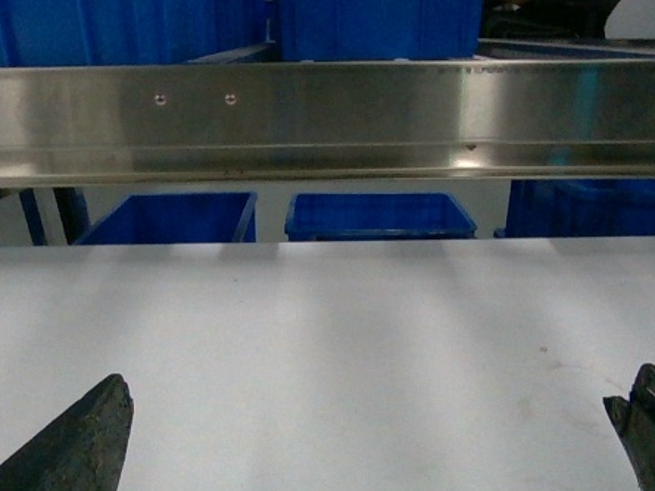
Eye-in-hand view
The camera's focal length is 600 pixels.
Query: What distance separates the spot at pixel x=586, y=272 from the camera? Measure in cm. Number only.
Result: 54.3
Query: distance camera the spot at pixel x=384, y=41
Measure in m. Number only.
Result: 0.951
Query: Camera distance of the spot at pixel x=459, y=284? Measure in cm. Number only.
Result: 52.7
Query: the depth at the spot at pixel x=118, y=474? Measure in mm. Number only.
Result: 94
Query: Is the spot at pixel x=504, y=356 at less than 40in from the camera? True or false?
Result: True.
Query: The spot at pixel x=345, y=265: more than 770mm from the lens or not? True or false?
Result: False.
